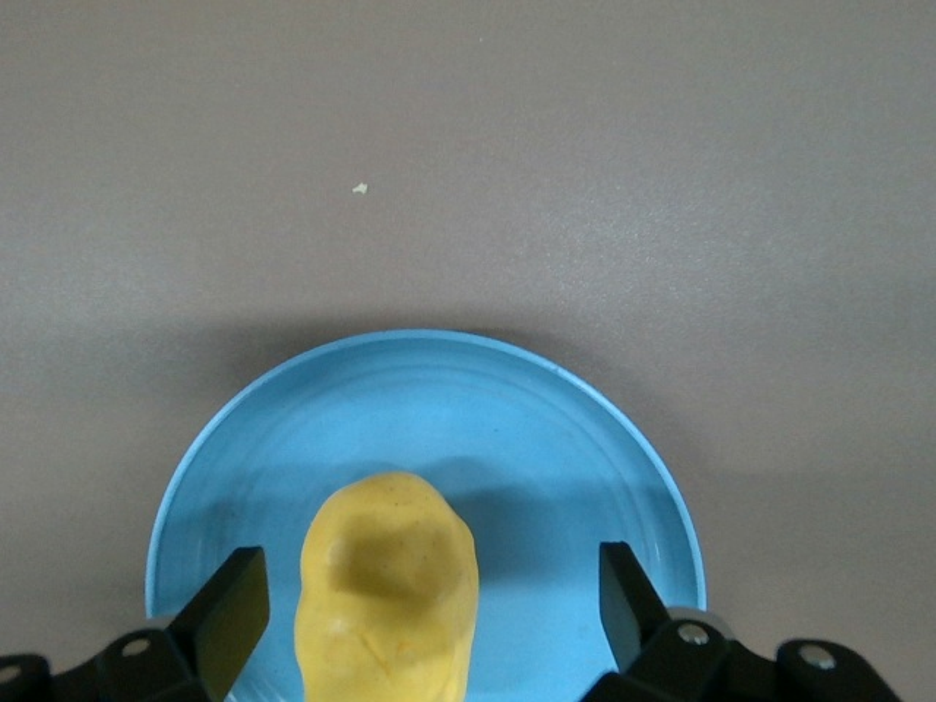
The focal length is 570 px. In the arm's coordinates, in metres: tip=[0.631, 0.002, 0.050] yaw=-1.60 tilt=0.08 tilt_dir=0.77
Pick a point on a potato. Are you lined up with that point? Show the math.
Potato: at (388, 594)
Where the gripper would land: (438, 545)
Gap right in the image ≈ -0.013 m
Gap up in the image ≈ -0.009 m
Image right, in the arm's axes = (cos(yaw), sin(yaw)) = (cos(-1.60), sin(-1.60)) = (-0.029, -1.000)
Image up, in the arm's axes = (-sin(yaw), cos(yaw)) = (1.000, -0.029)
Move = gap right · image right + gap up · image up = -0.013 · (-0.029, -1.000) + (-0.009) · (1.000, -0.029) = (-0.009, 0.013) m
Target = tip + move = (0.631, 0.002) + (-0.009, 0.013) = (0.622, 0.015) m
Distance to move = √((-0.009)² + 0.013²) = 0.016 m
Lined up (within 0.02 m)? 0.016 < 0.02, so yes
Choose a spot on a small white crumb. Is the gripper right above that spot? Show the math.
Small white crumb: at (359, 187)
Where the gripper would land: (438, 545)
Gap right in the image ≈ -0.032 m
Gap up in the image ≈ 0.119 m
Image right, in the arm's axes = (cos(yaw), sin(yaw)) = (cos(-1.60), sin(-1.60)) = (-0.029, -1.000)
Image up, in the arm's axes = (-sin(yaw), cos(yaw)) = (1.000, -0.029)
Move = gap right · image right + gap up · image up = -0.032 · (-0.029, -1.000) + 0.119 · (1.000, -0.029) = (0.120, 0.029) m
Target = tip + move = (0.631, 0.002) + (0.120, 0.029) = (0.751, 0.031) m
Distance to move = √(0.120² + 0.029²) = 0.123 m
Lined up (within 0.02 m)? 0.123 ≥ 0.02, so no
